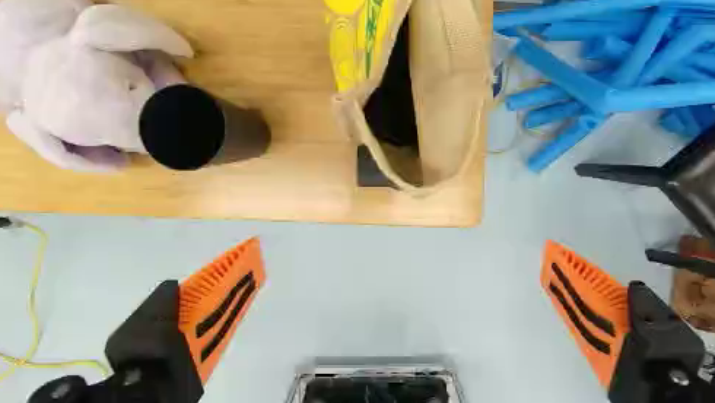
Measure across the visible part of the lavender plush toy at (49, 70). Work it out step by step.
True size: about 15.8 cm
Opposite edges: (12, 130), (92, 3)
Size in the image = sqrt((92 - 12)^2 + (130 - 3)^2) = 150 px
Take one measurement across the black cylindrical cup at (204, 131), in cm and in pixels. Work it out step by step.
True size: about 8.7 cm
Opposite edges: (204, 91), (204, 165)
Size in the image = 165 - 91 = 74 px
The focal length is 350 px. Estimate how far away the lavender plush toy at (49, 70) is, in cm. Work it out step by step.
Distance from the camera = focal length * true size / size in the image = 350 * 15.8 / 150 = 36.9 cm
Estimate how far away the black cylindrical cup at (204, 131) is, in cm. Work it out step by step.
Distance from the camera = focal length * true size / size in the image = 350 * 8.7 / 74 = 41.1 cm
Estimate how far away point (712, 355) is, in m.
1.283
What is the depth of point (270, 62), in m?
0.518
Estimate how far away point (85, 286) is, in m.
1.177
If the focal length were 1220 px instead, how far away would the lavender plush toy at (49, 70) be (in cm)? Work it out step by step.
Distance from the camera = focal length * true size / size in the image = 1220 * 15.8 / 150 = 128.5 cm
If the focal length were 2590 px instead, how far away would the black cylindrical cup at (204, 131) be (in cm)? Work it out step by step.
Distance from the camera = focal length * true size / size in the image = 2590 * 8.7 / 74 = 304.5 cm
